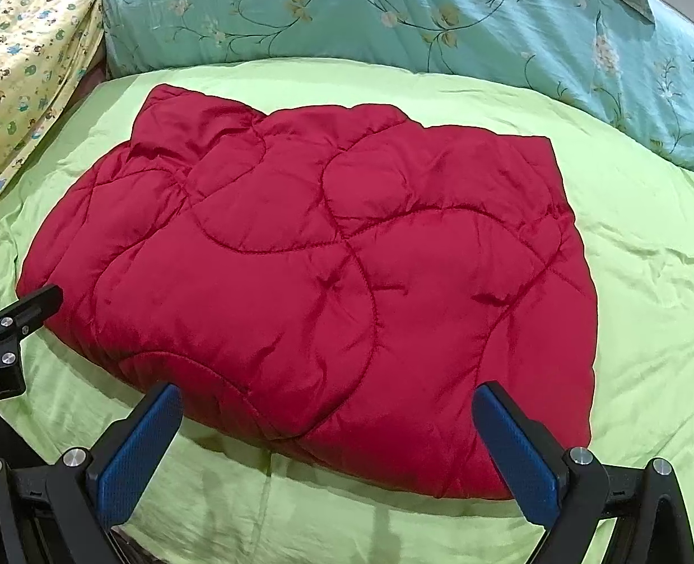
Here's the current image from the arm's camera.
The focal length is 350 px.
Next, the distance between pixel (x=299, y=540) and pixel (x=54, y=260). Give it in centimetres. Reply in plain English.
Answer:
Measured in 3D, the distance from pixel (x=299, y=540) to pixel (x=54, y=260) is 30 centimetres.
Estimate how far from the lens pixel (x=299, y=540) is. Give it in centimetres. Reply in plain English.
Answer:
The range from the camera to pixel (x=299, y=540) is 18 centimetres.
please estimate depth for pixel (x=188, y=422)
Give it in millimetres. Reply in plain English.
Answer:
Relative to the camera, pixel (x=188, y=422) sits at a depth of 236 millimetres.
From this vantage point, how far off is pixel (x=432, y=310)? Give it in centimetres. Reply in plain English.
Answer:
The depth of pixel (x=432, y=310) is 19 centimetres.
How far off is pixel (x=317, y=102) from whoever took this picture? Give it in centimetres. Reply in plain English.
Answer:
The camera sees pixel (x=317, y=102) at a depth of 48 centimetres.
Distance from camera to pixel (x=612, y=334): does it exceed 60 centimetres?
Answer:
no
